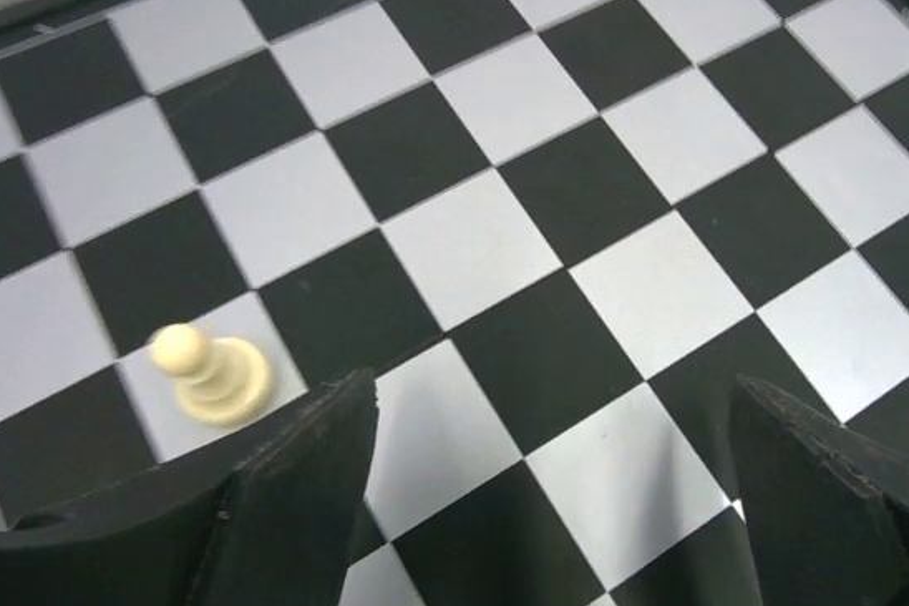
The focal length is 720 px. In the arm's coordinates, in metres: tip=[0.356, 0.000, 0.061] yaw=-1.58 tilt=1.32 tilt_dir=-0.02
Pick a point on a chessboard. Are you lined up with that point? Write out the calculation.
Chessboard: at (558, 221)
Spot straight below the gripper: (545, 425)
Gap right in the image ≈ 0.003 m
Gap up in the image ≈ 0.056 m
Image right, in the arm's axes = (cos(yaw), sin(yaw)) = (cos(-1.58), sin(-1.58)) = (-0.009, -1.000)
Image up, in the arm's axes = (-sin(yaw), cos(yaw)) = (1.000, -0.009)
Move = gap right × image right + gap up × image up = 0.003 × (-0.009, -1.000) + 0.056 × (1.000, -0.009) = (0.056, -0.004) m
Goal = tip + move = (0.356, 0.000) + (0.056, -0.004) = (0.412, -0.004) m
Length of the move = √(0.056² + (-0.004)²) = 0.056 m
Lined up (within 0.02 m)? 0.056 ≥ 0.02, so no
